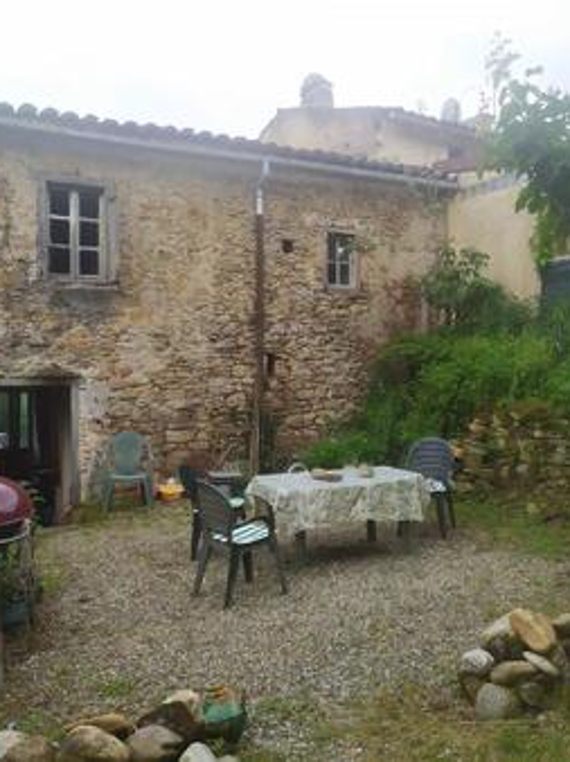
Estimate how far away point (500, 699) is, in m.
3.79
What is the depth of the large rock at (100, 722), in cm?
347.7
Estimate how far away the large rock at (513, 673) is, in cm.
389.9
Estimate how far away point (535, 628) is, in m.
4.11
